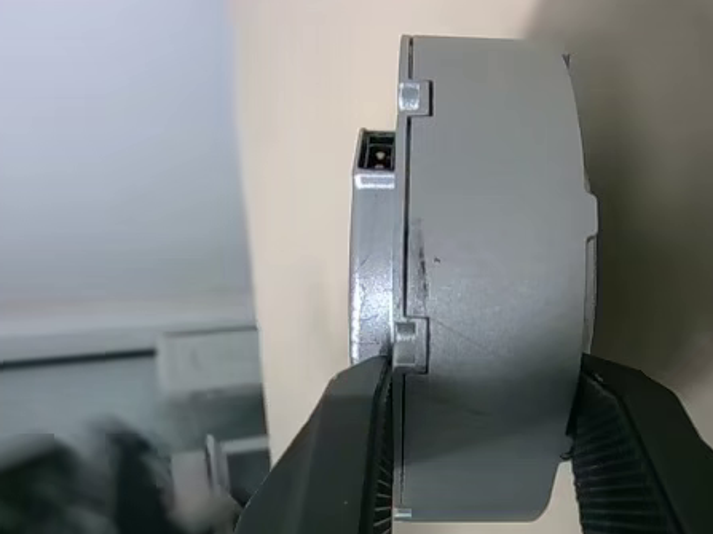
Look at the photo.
Query: distance camera the grey disc assy @ 484,274
I need it in mm. Just the number.
Result: 84
Query: Camera-to-thicker motor housing @ 500,241 range? I need it in mm. Just the number.
Result: 85
Query: If I'm looking through this camera, how far away is the spot at 456,372? I need it in mm. Just the number.
Result: 85
Query: The spot at 642,498 or the spot at 444,231, farther from camera?
Result: spot at 444,231
Query: I need the actual distance from the thicker motor housing @ 500,241 to the grey disc assy @ 484,274, not the on-screen one. I need it in mm. Just the number.
Result: 5
Query: Does the spot at 638,442 appear closer to the camera than the spot at 380,327 in this picture?
Result: Yes
